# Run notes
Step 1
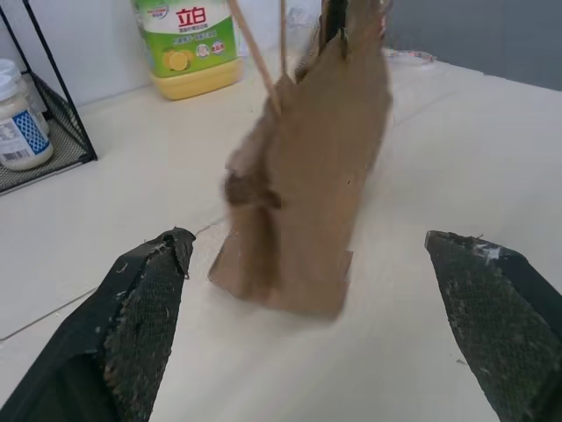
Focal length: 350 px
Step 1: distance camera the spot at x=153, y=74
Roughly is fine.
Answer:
53 cm
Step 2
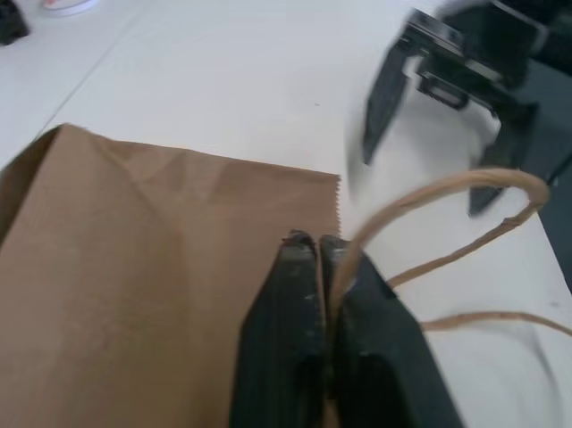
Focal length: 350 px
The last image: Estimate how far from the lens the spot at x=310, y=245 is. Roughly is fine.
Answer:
8 cm
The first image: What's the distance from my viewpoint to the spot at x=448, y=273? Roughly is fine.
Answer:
9 cm
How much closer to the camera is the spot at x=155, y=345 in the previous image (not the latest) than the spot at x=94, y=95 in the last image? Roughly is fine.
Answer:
26 cm
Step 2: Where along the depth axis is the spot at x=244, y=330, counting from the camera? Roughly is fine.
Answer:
6 cm
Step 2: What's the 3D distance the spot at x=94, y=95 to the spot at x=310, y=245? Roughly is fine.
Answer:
34 cm
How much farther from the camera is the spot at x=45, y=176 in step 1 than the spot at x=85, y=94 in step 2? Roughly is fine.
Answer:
6 cm
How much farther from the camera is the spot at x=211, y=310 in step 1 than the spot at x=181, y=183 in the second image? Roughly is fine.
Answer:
8 cm
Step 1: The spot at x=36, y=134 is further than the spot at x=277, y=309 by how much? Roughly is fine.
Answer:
15 cm
